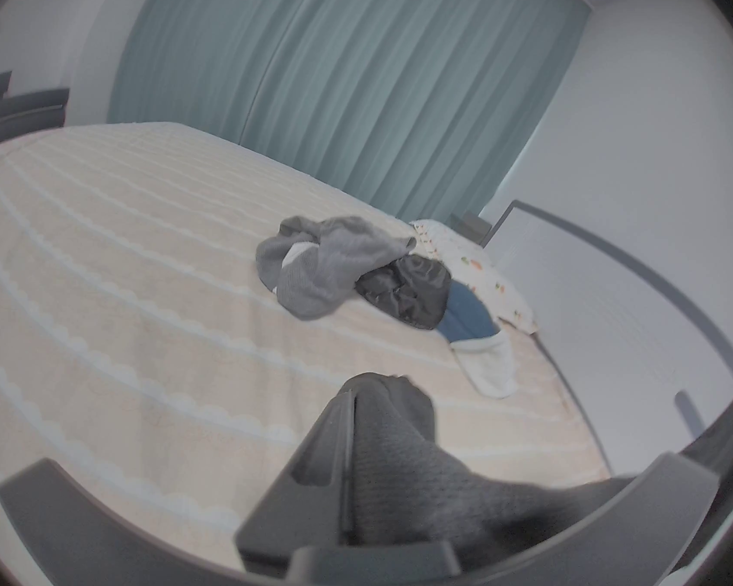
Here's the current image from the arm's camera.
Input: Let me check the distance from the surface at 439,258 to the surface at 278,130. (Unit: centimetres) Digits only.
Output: 128.0
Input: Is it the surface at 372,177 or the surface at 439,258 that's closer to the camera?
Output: surface at 439,258
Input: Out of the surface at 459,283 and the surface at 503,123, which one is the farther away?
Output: surface at 503,123
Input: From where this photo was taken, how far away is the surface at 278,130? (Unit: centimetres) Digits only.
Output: 115.7
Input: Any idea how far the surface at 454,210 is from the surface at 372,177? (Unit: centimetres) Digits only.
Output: 63.5
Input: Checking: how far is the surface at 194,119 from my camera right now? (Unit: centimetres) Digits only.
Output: 104.8
